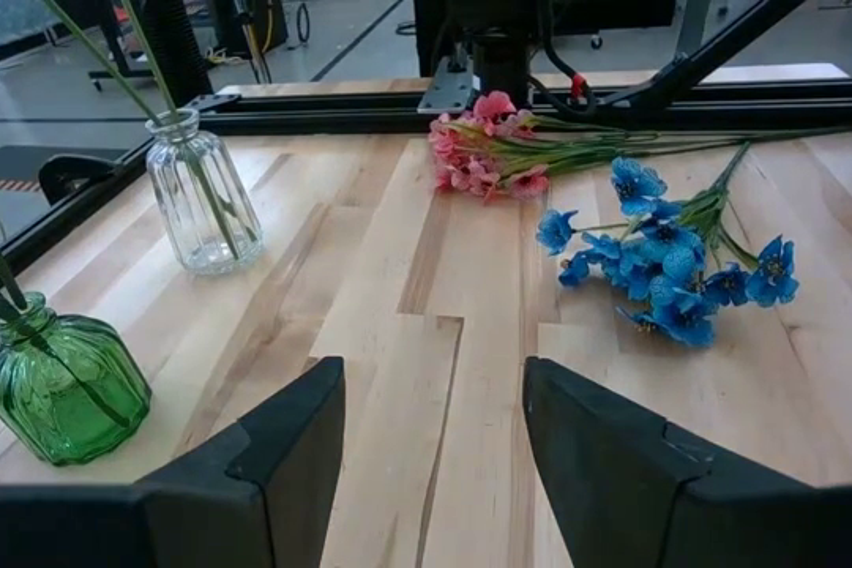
**Question:** Gripper yanks the pink sprig at <493, 142> sideways, camera view: which way does it go, left or right?
**Answer:** left

**Question:** In a horizontally flipped copy of this image, which side of the pink sprig at <493, 142> would the blue sprig at <669, 270> be on, left or right?
**Answer:** left

**Question:** If someone wrongly assumed the pink sprig at <493, 142> and the blue sprig at <669, 270> were equally far from the camera, would they overestimate or underestimate how big the pink sprig at <493, 142> is compared with the blue sprig at <669, 270>?
**Answer:** underestimate

